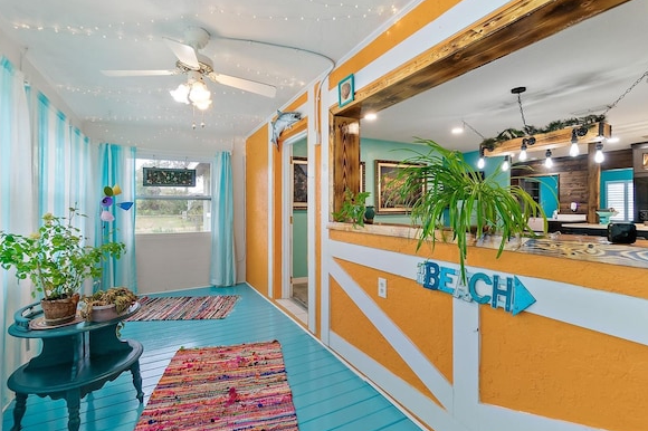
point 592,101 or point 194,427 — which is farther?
point 592,101

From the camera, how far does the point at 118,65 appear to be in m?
2.61

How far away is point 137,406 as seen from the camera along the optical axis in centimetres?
191

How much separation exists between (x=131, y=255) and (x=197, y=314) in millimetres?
1527

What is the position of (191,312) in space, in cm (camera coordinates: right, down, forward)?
(-156, 114, 362)

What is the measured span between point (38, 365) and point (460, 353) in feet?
7.61

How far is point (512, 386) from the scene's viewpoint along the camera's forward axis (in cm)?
134

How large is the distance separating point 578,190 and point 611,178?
0.60 metres

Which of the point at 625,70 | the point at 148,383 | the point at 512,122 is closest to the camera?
the point at 148,383

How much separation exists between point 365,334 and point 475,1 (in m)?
2.05

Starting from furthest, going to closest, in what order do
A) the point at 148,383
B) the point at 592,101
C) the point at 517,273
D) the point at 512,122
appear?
the point at 512,122, the point at 592,101, the point at 148,383, the point at 517,273

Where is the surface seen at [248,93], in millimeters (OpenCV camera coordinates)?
(-775, -1254, 3164)

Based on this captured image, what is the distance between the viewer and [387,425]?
1742mm

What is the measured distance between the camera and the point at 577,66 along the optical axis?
2.47 meters

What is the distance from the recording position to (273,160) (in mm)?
3861

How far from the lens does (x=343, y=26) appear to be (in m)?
2.03

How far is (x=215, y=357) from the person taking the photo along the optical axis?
2.48 meters

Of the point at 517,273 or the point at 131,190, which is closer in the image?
the point at 517,273

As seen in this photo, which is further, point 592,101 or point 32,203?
point 592,101

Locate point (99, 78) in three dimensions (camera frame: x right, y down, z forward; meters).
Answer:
(-2.08, -1.27, 2.85)

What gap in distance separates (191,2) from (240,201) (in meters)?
3.50

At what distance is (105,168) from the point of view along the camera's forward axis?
414 cm

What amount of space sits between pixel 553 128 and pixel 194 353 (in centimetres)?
436
